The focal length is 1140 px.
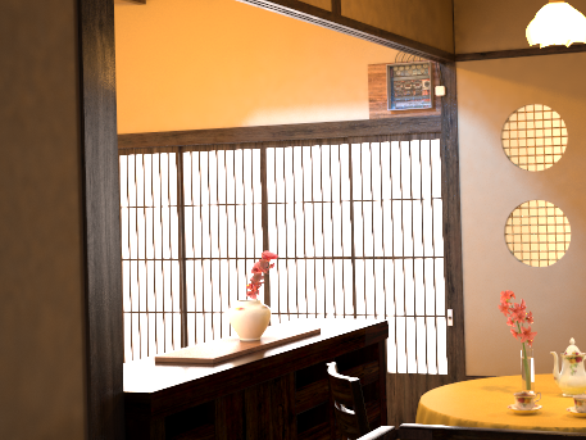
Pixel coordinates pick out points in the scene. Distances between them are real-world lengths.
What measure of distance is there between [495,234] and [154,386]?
370 centimetres

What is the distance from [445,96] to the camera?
23.8ft

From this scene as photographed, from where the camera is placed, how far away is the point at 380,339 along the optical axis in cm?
565

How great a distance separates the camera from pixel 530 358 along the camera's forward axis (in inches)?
200

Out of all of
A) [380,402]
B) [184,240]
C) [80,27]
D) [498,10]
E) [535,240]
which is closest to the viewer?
[80,27]

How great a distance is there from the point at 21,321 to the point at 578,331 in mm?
4377

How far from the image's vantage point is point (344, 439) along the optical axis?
426cm

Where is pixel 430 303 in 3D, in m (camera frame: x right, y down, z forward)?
(1.11, 0.67, 9.18)

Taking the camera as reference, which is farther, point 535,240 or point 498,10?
point 535,240

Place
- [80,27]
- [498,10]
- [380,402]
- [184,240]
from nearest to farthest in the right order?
[80,27], [380,402], [498,10], [184,240]

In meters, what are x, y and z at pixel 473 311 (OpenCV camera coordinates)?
(1.15, 0.58, 7.21)

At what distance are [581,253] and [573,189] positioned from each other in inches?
15.6

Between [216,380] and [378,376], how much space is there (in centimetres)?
167

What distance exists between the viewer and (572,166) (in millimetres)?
6907

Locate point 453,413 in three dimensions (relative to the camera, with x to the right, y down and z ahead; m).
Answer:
(0.66, 0.79, 4.67)

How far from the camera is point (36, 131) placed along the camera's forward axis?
3460 millimetres

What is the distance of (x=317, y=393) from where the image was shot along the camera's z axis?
16.4 feet

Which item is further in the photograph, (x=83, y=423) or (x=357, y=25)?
(x=357, y=25)

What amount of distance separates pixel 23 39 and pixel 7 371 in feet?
3.20

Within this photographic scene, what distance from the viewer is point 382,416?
5697 mm

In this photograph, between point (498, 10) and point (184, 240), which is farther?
point (184, 240)

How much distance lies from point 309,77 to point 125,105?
4.88 feet

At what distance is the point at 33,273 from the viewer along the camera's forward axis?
11.3 ft
